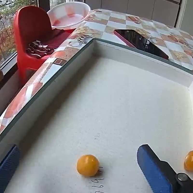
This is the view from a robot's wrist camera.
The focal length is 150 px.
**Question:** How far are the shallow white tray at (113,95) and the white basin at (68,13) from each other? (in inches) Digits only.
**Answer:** 50.8

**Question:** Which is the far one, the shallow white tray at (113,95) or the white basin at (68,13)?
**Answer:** white basin

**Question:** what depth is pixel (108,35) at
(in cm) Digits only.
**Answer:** 37.9

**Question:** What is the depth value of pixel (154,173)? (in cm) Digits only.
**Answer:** 8.3

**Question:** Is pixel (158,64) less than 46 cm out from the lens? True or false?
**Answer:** True

